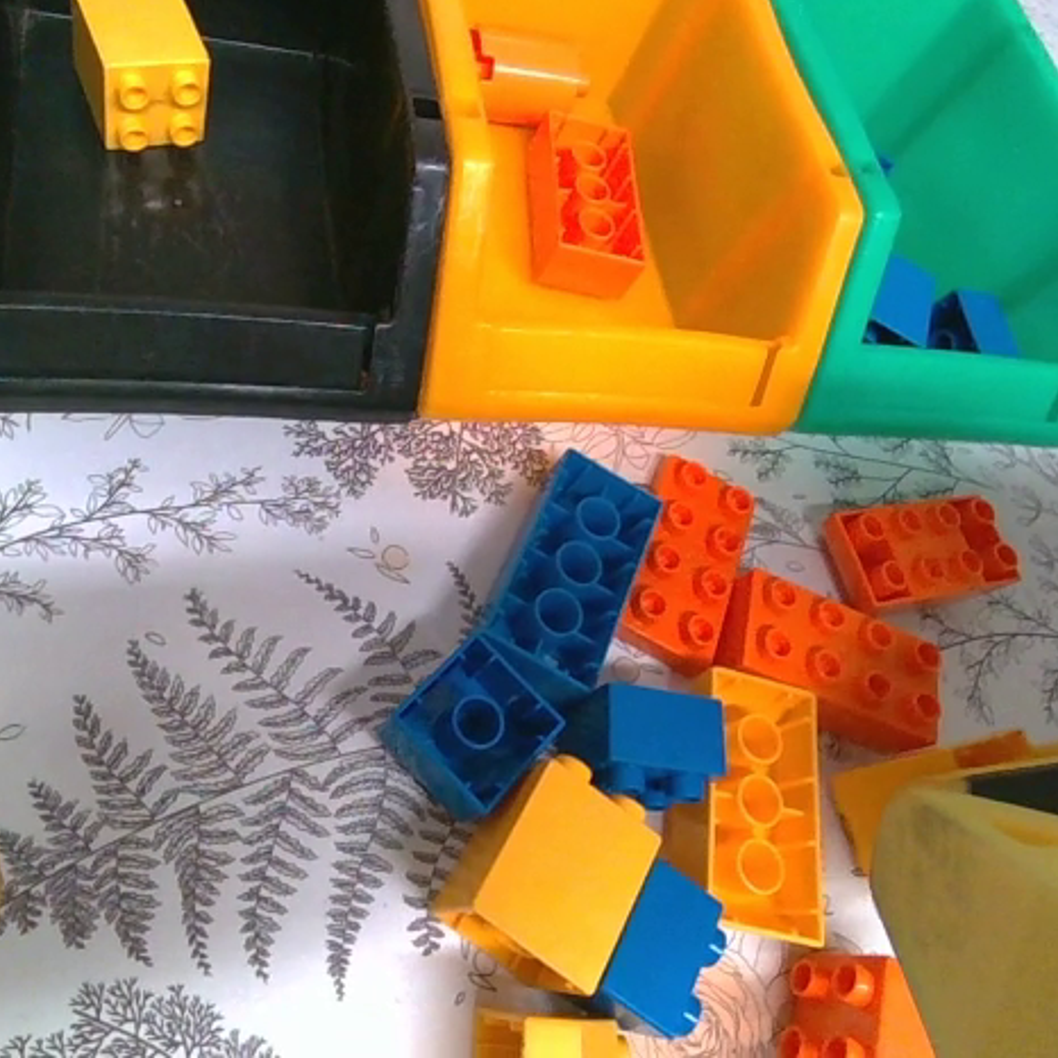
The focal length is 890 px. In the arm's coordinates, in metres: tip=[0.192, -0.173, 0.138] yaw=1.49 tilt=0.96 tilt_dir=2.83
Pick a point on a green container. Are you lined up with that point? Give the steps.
Green container: pixel (925, 64)
Spot straight below the gripper: (264, 908)
Error right in the image ≈ 0.236 m
Error up in the image ≈ 0.307 m
Image right, in the arm's axes = (cos(yaw), sin(yaw)) = (cos(1.49), sin(1.49)) = (0.081, 0.997)
Image up, in the arm's axes = (-sin(yaw), cos(yaw)) = (-0.997, 0.081)
Move = error right × image right + error up × image up = 0.236 × (0.081, 0.997) + 0.307 × (-0.997, 0.081) = (-0.287, 0.260) m
New position = tip + move = (0.192, -0.173) + (-0.287, 0.260) = (-0.095, 0.087) m
Length of the move = √((-0.287)² + 0.260²) = 0.387 m
Lined up (within 0.02 m)? 0.387 ≥ 0.02, so no
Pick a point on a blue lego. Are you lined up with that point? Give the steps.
Blue lego: pixel (477, 727)
Spot straight below the gripper: (264, 908)
Error right in the image ≈ 0.046 m
Error up in the image ≈ 0.040 m
Image right, in the arm's axes = (cos(yaw), sin(yaw)) = (cos(1.49), sin(1.49)) = (0.081, 0.997)
Image up, in the arm's axes = (-sin(yaw), cos(yaw)) = (-0.997, 0.081)
Move = error right × image right + error up × image up = 0.046 × (0.081, 0.997) + 0.040 × (-0.997, 0.081) = (-0.036, 0.049) m
New position = tip + move = (0.192, -0.173) + (-0.036, 0.049) = (0.156, -0.124) m
Length of the move = √((-0.036)² + 0.049²) = 0.061 m
Lined up (within 0.02 m)? 0.061 ≥ 0.02, so no
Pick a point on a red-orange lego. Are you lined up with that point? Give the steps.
Red-orange lego: pixel (870, 673)
Spot straight below the gripper: (264, 908)
Error right in the image ≈ 0.162 m
Error up in the image ≈ 0.059 m
Image right, in the arm's axes = (cos(yaw), sin(yaw)) = (cos(1.49), sin(1.49)) = (0.081, 0.997)
Image up, in the arm's axes = (-sin(yaw), cos(yaw)) = (-0.997, 0.081)
Move = error right × image right + error up × image up = 0.162 × (0.081, 0.997) + 0.059 × (-0.997, 0.081) = (-0.046, 0.166) m
New position = tip + move = (0.192, -0.173) + (-0.046, 0.166) = (0.146, -0.007) m
Length of the move = √((-0.046)² + 0.166²) = 0.172 m
Lined up (within 0.02 m)? 0.172 ≥ 0.02, so no
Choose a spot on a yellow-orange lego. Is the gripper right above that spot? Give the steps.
Yellow-orange lego: pixel (144, 64)
Spot straight below the gripper: (264, 908)
Error right in the image ≈ -0.056 m
Error up in the image ≈ 0.224 m
Image right, in the arm's axes = (cos(yaw), sin(yaw)) = (cos(1.49), sin(1.49)) = (0.081, 0.997)
Image up, in the arm's axes = (-sin(yaw), cos(yaw)) = (-0.997, 0.081)
Move = error right × image right + error up × image up = -0.056 × (0.081, 0.997) + 0.224 × (-0.997, 0.081) = (-0.228, -0.038) m
New position = tip + move = (0.192, -0.173) + (-0.228, -0.038) = (-0.036, -0.211) m
Length of the move = √((-0.228)² + (-0.038)²) = 0.231 m
Lined up (within 0.02 m)? 0.231 ≥ 0.02, so no
